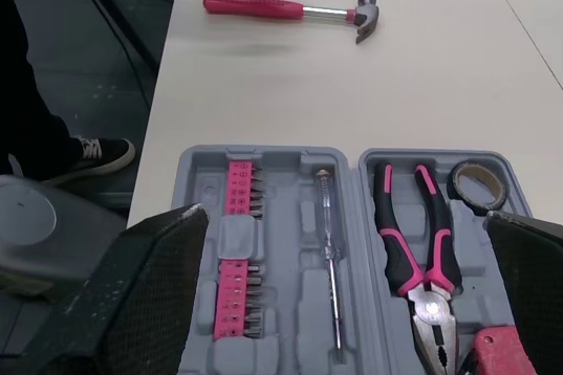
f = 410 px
If the camera turned toward the dark tape roll and badly overshot, from which edge of the view would the dark tape roll leave, right or left?
Left
If the camera had to face away from the dark tape roll, which way would it rotate, right or left?
Left
